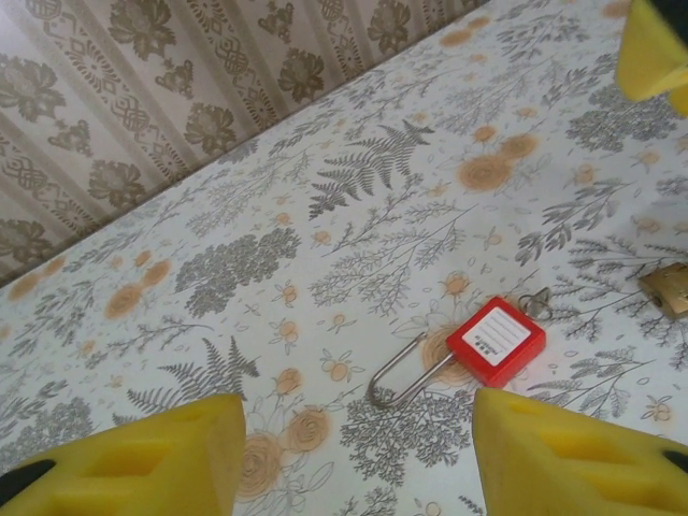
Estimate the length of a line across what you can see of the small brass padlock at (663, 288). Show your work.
Real span ≈ 2.5 cm
Opposite edges: (663, 268), (663, 311)
Span in the image = 311 − 268 = 43 px
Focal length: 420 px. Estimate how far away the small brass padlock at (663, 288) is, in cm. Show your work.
Depth = focal length × real span / span in the image = 420 × 2.5 / 43 = 24.4 cm
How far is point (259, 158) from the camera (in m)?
0.503
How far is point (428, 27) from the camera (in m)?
0.599
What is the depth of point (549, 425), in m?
0.072
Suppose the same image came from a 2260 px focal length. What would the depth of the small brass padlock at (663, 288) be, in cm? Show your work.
Depth = focal length × real span / span in the image = 2260 × 2.5 / 43 = 131.4 cm
